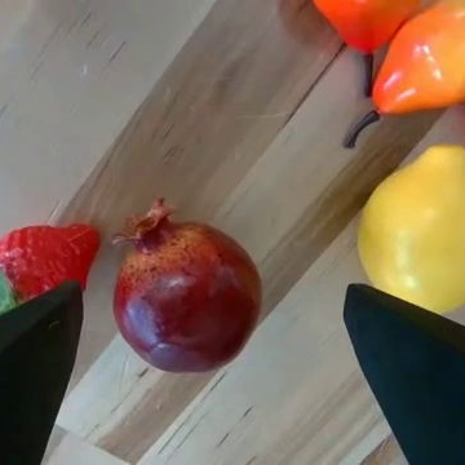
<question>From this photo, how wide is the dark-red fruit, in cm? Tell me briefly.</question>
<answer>In reality, the dark-red fruit is 4.5 centimetres wide.</answer>
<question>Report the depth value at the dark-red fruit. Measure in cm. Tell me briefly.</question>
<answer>The depth of the dark-red fruit is 11.7 centimetres.</answer>
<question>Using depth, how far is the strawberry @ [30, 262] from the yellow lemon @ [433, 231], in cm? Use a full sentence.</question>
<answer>The strawberry and the yellow lemon sit about 12.2 centimetres from each other.</answer>
